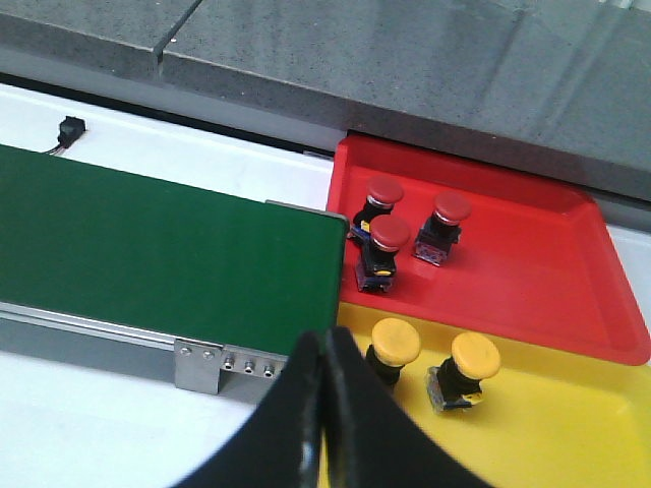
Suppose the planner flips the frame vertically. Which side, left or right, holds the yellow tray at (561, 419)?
Right
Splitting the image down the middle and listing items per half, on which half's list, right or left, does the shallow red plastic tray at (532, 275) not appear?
Left
